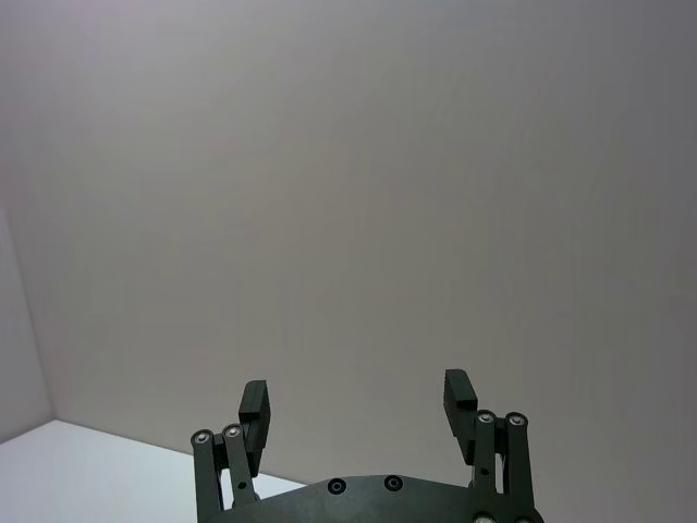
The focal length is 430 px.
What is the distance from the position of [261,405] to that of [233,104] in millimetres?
365

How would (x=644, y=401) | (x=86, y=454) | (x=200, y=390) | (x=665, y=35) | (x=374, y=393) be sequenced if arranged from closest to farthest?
(x=665, y=35), (x=644, y=401), (x=374, y=393), (x=200, y=390), (x=86, y=454)

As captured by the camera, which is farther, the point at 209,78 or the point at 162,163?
the point at 162,163

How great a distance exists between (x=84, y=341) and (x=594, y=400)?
69.2cm

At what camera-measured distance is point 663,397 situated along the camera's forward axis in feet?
0.998

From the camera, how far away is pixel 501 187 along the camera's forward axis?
1.083ft

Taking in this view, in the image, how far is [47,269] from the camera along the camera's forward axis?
67.8cm

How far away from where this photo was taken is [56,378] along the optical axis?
73.9 centimetres

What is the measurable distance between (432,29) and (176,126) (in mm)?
299

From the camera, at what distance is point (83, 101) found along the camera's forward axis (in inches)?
21.49

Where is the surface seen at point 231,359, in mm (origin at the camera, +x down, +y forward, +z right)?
(117, 515, -139)

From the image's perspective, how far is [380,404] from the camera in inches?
16.76

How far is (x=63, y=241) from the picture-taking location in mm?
638

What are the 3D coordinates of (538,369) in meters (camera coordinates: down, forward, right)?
(0.087, 0.344, 0.154)

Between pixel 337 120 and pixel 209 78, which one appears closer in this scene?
pixel 337 120

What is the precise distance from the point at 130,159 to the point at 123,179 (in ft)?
0.098

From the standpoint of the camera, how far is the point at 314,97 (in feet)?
1.286

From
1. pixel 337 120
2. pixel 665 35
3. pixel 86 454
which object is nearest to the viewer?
pixel 665 35

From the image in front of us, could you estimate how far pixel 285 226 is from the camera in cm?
43.8

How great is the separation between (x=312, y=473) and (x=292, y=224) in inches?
11.22

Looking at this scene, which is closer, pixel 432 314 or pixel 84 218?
pixel 432 314

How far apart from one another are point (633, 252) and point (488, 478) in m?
0.243

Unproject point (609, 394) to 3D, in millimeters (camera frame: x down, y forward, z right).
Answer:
(101, 321, 199)
